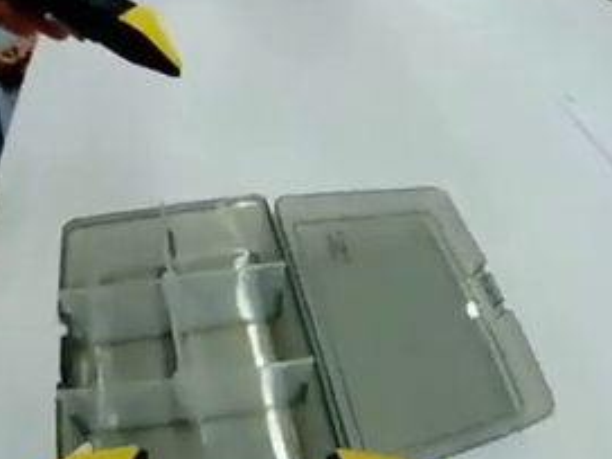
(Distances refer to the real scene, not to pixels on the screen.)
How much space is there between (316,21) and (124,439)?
491 mm

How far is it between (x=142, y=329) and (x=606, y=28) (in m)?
0.934

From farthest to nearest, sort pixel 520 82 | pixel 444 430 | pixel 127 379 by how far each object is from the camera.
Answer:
pixel 520 82, pixel 127 379, pixel 444 430

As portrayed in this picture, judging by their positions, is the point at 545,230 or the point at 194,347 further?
the point at 545,230

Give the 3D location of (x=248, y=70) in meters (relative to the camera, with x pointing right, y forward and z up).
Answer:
(-0.052, 0.439, 0.153)

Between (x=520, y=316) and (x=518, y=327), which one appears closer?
(x=518, y=327)

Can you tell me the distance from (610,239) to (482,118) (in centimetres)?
16.6

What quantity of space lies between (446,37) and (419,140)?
0.238m

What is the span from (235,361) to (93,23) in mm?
204

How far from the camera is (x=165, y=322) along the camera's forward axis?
0.244 m

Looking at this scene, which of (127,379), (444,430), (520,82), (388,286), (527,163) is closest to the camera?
(444,430)

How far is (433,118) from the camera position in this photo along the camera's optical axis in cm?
41.5

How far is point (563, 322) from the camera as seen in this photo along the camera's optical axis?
11.09 inches

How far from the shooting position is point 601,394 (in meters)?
0.248

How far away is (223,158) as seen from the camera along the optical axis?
0.350 m

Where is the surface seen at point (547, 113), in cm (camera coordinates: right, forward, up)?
(26.2, 45.4, 12.3)

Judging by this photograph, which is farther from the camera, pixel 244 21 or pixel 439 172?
pixel 244 21

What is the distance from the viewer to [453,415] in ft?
0.694

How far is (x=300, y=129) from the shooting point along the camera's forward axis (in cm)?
38.3

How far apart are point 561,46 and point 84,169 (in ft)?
2.134

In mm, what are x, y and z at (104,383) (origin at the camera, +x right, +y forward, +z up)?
(-104, 225, -82)

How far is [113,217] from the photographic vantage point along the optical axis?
0.796 ft

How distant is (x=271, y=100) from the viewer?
0.408 metres
